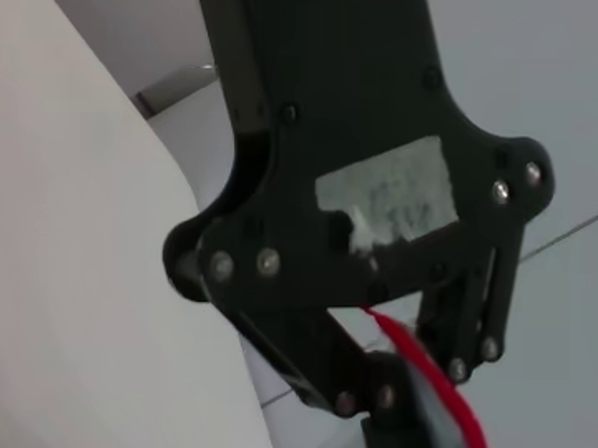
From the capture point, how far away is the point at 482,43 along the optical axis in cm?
76.0

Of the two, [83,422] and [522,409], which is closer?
[83,422]

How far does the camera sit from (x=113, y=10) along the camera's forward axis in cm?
84.7

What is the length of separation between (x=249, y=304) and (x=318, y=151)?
3.0 centimetres

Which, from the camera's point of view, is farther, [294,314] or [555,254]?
[555,254]

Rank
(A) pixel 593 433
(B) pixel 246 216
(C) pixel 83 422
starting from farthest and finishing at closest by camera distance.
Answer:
(A) pixel 593 433
(C) pixel 83 422
(B) pixel 246 216

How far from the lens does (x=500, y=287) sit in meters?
0.200

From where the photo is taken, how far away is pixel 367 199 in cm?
18.5

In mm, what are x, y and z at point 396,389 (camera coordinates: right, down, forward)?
(18, 31, 190)

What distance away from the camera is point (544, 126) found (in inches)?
27.13

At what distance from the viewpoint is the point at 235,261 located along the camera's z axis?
0.174 metres

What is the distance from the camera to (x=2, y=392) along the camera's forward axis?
1.051ft

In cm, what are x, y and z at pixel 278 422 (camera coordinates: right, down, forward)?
(-1.3, 12.7, 64.2)

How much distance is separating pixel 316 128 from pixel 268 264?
0.086 feet

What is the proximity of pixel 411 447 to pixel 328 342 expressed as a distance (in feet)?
0.085

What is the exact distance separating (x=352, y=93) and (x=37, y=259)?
25.6 cm

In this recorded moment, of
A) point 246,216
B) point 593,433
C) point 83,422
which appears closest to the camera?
point 246,216

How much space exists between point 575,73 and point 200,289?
57.8cm

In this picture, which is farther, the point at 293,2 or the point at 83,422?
the point at 83,422

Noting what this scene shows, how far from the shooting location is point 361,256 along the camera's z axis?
184mm

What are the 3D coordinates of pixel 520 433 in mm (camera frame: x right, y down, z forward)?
(126, 120, 564)

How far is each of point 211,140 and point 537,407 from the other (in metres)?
0.410

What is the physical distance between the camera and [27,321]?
36.8cm
